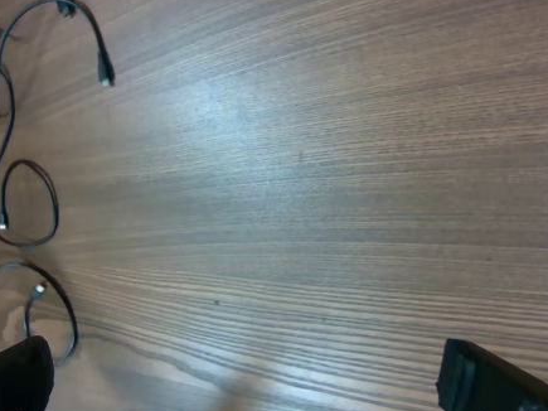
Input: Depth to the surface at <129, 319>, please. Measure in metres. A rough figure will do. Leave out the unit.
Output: 0.55
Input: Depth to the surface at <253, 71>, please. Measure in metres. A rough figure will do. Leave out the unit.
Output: 0.43
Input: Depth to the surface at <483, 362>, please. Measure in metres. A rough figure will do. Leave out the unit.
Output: 0.08
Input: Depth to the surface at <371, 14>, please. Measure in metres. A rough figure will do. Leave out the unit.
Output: 0.37
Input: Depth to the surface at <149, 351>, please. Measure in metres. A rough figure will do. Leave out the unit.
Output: 0.54
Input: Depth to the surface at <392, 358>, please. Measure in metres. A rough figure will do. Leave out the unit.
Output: 0.40
